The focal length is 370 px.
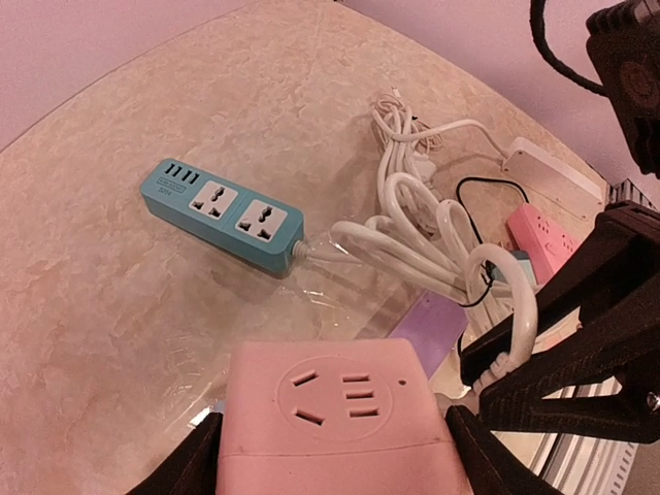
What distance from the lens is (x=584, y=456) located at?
0.29 meters

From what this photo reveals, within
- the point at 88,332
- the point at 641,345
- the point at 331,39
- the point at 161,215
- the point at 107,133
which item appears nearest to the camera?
the point at 641,345

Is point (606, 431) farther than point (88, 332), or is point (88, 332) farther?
point (88, 332)

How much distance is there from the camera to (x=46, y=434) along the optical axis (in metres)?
0.22

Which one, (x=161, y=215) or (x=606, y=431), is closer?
(x=606, y=431)

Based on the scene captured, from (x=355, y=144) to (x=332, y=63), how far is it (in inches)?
6.68

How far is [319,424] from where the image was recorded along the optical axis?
3.31 inches

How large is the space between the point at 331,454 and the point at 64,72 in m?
0.52

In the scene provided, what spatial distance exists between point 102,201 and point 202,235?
125 millimetres

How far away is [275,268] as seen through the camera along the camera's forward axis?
313 mm

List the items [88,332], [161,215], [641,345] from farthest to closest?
[161,215] > [88,332] > [641,345]

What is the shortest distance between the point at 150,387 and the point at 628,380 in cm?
31.2

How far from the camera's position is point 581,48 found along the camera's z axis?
44.3 cm

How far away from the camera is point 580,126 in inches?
21.22

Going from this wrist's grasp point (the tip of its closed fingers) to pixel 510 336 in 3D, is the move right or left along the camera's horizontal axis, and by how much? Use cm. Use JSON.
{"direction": "right", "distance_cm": 5.6}

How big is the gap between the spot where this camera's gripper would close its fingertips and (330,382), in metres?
0.01

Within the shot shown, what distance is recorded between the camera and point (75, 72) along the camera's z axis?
36.3cm

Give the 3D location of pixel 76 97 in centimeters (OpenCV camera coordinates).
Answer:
(-34.6, -20.5, 38.3)

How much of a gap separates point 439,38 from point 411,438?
734 millimetres

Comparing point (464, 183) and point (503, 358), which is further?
point (464, 183)

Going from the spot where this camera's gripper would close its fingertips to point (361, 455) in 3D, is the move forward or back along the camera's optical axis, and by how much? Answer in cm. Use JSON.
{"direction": "back", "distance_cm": 2.0}

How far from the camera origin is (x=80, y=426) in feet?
0.75

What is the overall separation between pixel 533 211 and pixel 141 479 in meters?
0.48

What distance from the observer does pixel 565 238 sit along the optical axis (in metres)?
0.38

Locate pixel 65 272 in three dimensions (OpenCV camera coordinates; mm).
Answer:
(-254, 23, 285)

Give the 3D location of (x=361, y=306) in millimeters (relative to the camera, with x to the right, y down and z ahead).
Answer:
(28, 53, 328)

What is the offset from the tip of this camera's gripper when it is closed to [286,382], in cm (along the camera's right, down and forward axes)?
(-1.3, -1.4, 0.0)
